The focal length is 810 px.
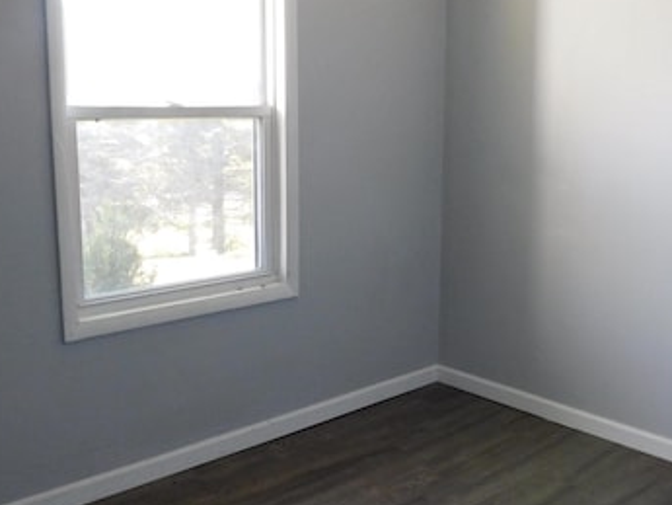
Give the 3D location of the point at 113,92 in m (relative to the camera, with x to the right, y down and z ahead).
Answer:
(-0.76, -0.55, 2.83)

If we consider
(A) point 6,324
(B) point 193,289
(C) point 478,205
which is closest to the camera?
(A) point 6,324

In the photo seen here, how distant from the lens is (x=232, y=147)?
10.4ft

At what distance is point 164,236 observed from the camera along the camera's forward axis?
9.98ft

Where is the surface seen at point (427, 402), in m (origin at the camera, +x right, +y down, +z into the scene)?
(0.43, 0.71, 3.83)

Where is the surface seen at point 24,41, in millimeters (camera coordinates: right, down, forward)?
(-965, -654, 2560)

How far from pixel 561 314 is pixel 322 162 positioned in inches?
48.9

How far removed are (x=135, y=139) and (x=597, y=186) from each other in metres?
1.85

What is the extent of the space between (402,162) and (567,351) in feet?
3.70

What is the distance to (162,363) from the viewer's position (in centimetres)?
304

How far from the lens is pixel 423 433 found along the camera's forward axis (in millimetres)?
3483

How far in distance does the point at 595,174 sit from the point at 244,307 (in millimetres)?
1543

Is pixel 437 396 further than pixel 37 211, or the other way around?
pixel 437 396

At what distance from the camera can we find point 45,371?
2755 millimetres

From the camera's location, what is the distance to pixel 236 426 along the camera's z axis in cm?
330

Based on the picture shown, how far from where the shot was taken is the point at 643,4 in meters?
3.08

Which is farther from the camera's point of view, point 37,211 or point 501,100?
point 501,100

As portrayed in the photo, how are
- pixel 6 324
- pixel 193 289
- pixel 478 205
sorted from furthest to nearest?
pixel 478 205, pixel 193 289, pixel 6 324

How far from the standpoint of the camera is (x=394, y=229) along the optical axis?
376 centimetres

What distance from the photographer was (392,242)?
3.76 m

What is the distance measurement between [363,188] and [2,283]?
1.57 metres

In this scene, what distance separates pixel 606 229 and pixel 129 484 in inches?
83.4
